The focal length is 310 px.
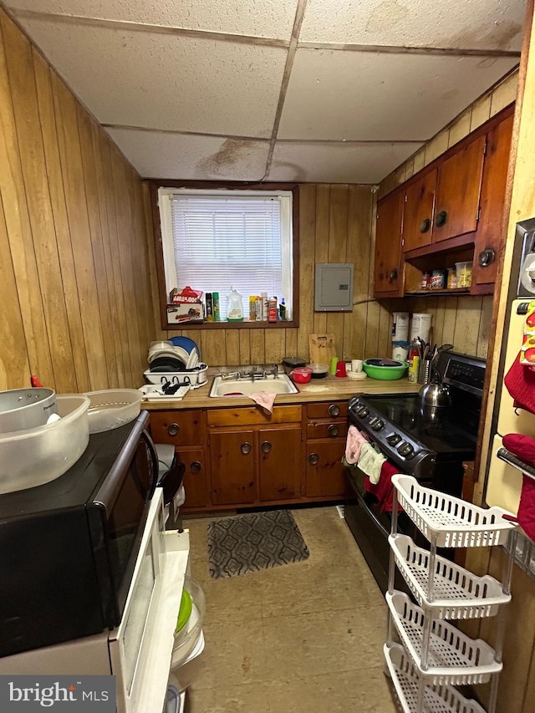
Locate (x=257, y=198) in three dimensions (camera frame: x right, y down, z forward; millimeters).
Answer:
(-76, -1241, 2473)

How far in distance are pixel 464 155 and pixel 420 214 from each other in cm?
38

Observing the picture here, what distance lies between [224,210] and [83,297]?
148cm

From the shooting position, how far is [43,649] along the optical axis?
0.55 meters

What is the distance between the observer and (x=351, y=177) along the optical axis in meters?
2.32

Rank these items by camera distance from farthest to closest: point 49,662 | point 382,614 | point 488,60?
point 382,614
point 488,60
point 49,662

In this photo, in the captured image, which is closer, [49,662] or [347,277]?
[49,662]

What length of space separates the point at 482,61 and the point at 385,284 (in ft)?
4.15

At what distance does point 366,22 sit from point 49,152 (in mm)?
1193

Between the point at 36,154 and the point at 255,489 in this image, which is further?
the point at 255,489

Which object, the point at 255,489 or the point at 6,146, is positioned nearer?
the point at 6,146

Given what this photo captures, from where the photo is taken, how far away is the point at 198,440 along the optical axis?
6.49 feet

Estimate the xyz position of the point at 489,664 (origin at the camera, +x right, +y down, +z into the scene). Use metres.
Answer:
(0.70, 0.97, 0.99)

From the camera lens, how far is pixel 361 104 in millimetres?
1462

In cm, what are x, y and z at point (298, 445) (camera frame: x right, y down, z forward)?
(21, 59, 207)

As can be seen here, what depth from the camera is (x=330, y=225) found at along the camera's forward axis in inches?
98.1

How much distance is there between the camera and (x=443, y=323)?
206 centimetres

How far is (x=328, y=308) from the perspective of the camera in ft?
8.46

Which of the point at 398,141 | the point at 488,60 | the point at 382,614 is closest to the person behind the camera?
the point at 488,60

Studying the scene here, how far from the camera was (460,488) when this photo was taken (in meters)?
1.32

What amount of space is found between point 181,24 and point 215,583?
2370 mm

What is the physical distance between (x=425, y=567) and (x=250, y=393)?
1.43 meters

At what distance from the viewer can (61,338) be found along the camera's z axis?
4.03 feet
